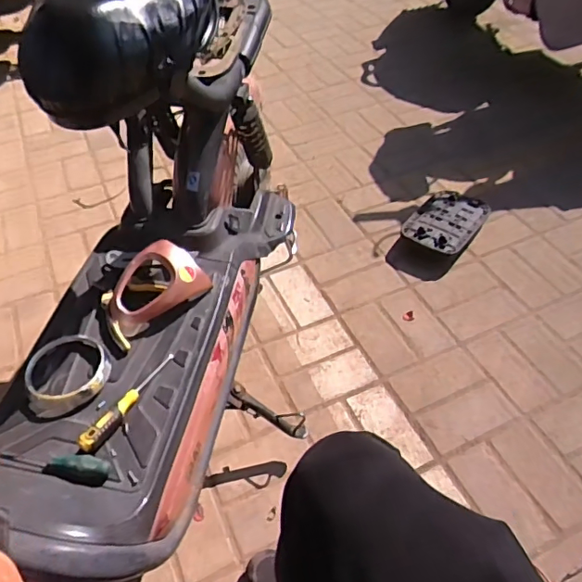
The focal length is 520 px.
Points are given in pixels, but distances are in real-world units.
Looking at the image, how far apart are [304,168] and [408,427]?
33.61 inches

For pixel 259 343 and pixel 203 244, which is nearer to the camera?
pixel 203 244

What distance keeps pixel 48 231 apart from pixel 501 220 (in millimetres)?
1172

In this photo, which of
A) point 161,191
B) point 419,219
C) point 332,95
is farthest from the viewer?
point 332,95

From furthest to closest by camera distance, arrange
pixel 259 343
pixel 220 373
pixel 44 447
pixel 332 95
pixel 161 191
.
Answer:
pixel 332 95, pixel 259 343, pixel 161 191, pixel 220 373, pixel 44 447

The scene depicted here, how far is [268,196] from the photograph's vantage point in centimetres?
100.5

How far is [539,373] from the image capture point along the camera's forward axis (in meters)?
1.028

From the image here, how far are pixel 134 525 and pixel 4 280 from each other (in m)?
0.927

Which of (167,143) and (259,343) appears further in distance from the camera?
(259,343)

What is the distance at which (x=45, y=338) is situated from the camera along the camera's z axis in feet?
2.478

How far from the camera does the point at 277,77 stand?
1.903 m

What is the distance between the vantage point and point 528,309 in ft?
3.733

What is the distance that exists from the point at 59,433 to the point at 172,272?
258 mm

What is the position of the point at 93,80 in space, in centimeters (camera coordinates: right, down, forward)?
(-20.6, -21.9, 53.7)

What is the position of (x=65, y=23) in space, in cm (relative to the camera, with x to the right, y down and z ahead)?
(-22.6, -26.8, 51.8)

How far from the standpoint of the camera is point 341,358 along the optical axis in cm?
108.5

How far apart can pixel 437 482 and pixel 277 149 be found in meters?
1.111

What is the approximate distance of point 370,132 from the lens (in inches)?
63.17

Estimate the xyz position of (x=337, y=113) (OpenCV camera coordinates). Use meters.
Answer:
(0.155, -0.588, 1.712)

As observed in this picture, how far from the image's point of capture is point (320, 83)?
6.059ft

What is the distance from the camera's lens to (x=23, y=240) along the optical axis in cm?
136.9

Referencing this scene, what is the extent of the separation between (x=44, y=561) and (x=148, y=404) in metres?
0.216
